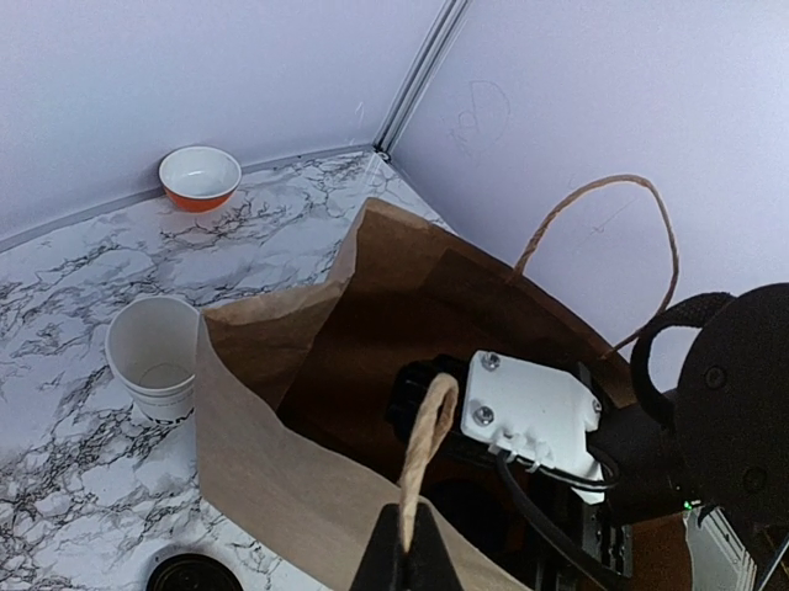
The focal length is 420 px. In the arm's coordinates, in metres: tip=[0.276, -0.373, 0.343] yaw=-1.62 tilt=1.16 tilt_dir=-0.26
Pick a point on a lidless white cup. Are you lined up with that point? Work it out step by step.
Lidless white cup: pixel (152, 335)
Spot straight below the gripper: (260, 561)
Offset right in the picture ≈ -0.136 m
Offset up in the picture ≈ 0.167 m
Picture right, in the arm's axes = (cos(yaw), sin(yaw)) = (cos(-1.62), sin(-1.62)) = (-0.049, -0.999)
Picture up, in the arm's axes = (-sin(yaw), cos(yaw)) = (0.999, -0.049)
Move = offset right × picture right + offset up × picture up = -0.136 × (-0.049, -0.999) + 0.167 × (0.999, -0.049) = (0.173, 0.128) m
Goal = tip + move = (0.276, -0.373) + (0.173, 0.128) = (0.449, -0.245) m
Distance to move = √(0.173² + 0.128²) = 0.215 m
Lined up (within 0.02 m)? 0.215 ≥ 0.02, so no
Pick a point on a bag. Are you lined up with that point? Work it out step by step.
Bag: pixel (358, 325)
Spot straight below the gripper: (260, 561)
Offset right in the picture ≈ 0.017 m
Offset up in the picture ≈ 0.136 m
Picture right, in the arm's axes = (cos(yaw), sin(yaw)) = (cos(-1.62), sin(-1.62)) = (-0.049, -0.999)
Picture up, in the arm's axes = (-sin(yaw), cos(yaw)) = (0.999, -0.049)
Move = offset right × picture right + offset up × picture up = 0.017 × (-0.049, -0.999) + 0.136 × (0.999, -0.049) = (0.135, -0.024) m
Goal = tip + move = (0.276, -0.373) + (0.135, -0.024) = (0.411, -0.397) m
Distance to move = √(0.135² + (-0.024)²) = 0.137 m
Lined up (within 0.02 m)? 0.137 ≥ 0.02, so no
